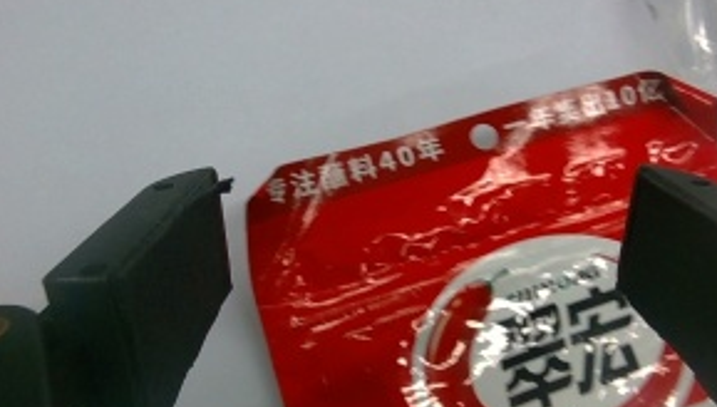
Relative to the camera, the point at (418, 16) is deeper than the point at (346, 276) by seven centimetres.
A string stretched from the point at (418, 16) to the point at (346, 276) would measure twelve centimetres.
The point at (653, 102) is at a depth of seventeen centimetres.
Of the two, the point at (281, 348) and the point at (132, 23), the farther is the point at (132, 23).
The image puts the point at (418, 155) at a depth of sixteen centimetres.
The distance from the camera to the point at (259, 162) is eighteen centimetres.
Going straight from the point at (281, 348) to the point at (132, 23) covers fourteen centimetres.
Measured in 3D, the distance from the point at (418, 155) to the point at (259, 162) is six centimetres.
